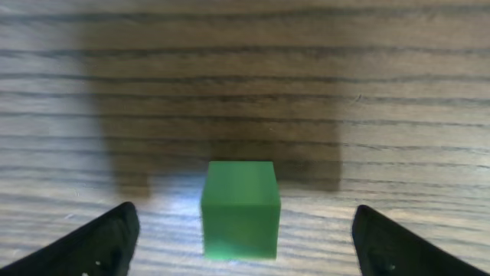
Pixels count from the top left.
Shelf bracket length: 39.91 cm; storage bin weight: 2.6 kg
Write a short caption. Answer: A green block sits on a wood-grain surface between two dark gripper tips.
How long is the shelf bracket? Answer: 39.91 cm
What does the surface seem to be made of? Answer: Wood
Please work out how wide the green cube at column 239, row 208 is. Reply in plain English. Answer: 1.0 in or so.
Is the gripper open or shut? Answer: Open
